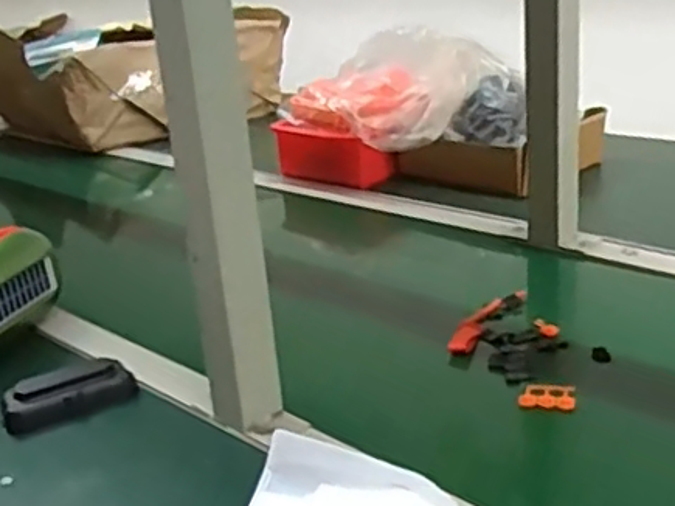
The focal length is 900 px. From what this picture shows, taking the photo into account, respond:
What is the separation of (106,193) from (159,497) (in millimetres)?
1151

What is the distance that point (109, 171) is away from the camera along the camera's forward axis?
1697mm

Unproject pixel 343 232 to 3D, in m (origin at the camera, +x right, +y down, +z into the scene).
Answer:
(0.009, -0.032, 1.383)

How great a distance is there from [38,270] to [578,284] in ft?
1.895

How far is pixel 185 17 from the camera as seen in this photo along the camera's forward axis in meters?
0.578

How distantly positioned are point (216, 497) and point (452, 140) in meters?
0.729

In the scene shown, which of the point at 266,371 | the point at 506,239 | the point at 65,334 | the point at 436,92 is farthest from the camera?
the point at 436,92

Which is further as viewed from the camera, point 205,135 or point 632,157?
point 632,157

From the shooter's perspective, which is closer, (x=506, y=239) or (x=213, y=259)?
(x=213, y=259)

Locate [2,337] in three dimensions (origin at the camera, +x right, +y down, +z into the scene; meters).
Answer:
(-0.323, 0.082, 0.857)

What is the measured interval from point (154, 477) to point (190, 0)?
34.1 cm

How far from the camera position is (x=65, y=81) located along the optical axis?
5.263ft

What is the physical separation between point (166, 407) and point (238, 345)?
11.1cm

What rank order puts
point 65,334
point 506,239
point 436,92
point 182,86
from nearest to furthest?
point 182,86, point 65,334, point 506,239, point 436,92

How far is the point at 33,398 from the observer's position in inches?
29.26

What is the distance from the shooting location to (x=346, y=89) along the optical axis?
48.99 inches

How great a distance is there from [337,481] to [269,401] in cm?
15.5

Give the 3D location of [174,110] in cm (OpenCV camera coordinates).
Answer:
(-11.1, -9.7, 61.1)

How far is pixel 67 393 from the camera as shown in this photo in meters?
0.750

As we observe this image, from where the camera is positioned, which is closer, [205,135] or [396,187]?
[205,135]

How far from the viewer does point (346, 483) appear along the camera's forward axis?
21.95 inches

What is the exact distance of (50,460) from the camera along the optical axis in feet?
2.275

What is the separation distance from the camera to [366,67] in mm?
1276
